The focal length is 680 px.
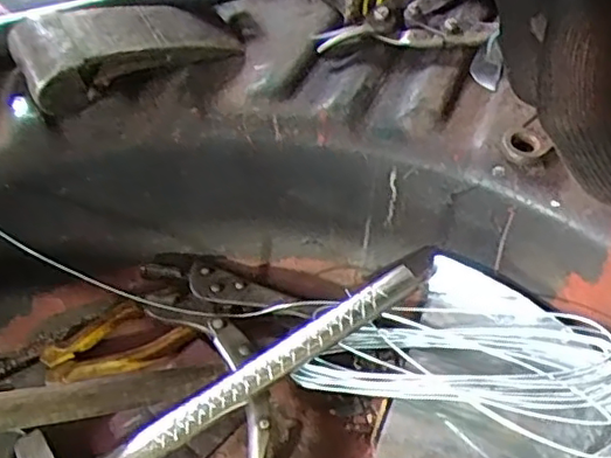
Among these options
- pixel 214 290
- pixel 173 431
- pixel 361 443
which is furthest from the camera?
pixel 214 290

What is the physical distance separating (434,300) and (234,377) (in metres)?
0.158

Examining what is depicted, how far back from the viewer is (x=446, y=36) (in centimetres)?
51.0

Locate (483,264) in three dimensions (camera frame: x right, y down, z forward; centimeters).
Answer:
(12.7, 2.6, 48.7)

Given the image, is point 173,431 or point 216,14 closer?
point 173,431

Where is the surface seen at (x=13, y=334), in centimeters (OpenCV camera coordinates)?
(-21.3, 7.7, 49.3)

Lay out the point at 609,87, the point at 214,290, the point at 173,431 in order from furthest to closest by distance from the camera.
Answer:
the point at 214,290 > the point at 173,431 > the point at 609,87

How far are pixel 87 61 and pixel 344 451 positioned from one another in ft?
1.026

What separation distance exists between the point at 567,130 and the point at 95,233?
1.332 ft

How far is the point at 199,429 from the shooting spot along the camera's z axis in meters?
0.422

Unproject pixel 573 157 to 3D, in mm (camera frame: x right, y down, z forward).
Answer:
(70, -19, 179)

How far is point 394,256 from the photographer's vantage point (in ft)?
1.704

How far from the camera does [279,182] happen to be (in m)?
0.506

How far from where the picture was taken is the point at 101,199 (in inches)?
19.12

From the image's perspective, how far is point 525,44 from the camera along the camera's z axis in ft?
0.625

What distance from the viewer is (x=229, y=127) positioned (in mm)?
482

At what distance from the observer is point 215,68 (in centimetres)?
50.3

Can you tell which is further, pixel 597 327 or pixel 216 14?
pixel 216 14

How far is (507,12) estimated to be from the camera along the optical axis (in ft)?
0.615

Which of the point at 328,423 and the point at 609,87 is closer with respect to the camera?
the point at 609,87

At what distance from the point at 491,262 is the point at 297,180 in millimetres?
152

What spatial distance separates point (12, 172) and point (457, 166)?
297 mm

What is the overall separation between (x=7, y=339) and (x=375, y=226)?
28.2 centimetres
